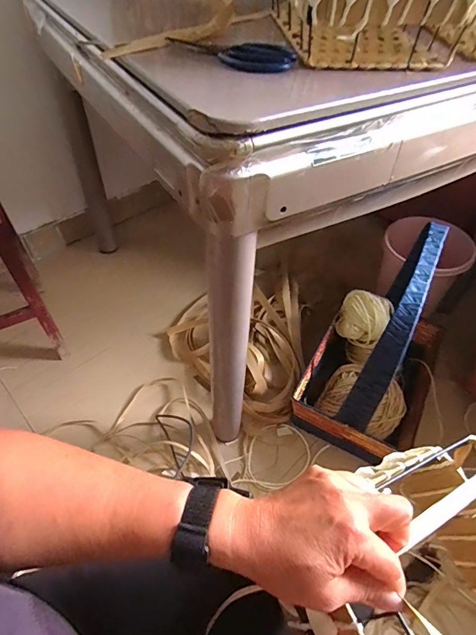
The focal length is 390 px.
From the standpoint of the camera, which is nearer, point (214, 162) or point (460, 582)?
point (214, 162)

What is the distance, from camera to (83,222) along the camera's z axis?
1.464m

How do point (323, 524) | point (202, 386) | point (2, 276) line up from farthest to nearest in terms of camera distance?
point (2, 276) → point (202, 386) → point (323, 524)

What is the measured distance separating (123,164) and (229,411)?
3.358 ft

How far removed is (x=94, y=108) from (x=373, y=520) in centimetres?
134.7

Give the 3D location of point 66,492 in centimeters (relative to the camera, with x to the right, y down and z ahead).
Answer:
(-12.6, 12.9, 28.3)

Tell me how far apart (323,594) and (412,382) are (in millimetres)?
893

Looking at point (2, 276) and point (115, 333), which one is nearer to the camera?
point (115, 333)

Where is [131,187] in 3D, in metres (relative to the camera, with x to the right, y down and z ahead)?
(-0.408, -0.501, 1.480)

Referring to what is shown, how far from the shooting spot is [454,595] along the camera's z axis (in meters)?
0.770

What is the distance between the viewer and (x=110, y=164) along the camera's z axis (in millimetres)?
1392

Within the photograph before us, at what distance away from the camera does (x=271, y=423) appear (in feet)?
3.193

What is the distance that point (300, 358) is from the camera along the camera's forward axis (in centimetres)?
116.4

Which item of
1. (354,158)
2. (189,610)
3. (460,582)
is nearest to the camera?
(189,610)

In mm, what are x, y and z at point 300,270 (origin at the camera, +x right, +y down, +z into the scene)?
(232, -176, 1433)

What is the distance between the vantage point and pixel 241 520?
0.274 m

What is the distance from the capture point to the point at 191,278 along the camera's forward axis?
130.6cm

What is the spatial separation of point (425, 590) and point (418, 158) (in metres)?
0.813

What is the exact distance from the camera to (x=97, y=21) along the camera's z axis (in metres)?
1.080

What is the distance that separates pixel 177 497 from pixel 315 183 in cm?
37.2

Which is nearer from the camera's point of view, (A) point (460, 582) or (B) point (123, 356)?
(A) point (460, 582)

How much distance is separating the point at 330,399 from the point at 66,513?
75.9 cm

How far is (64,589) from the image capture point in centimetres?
36.9
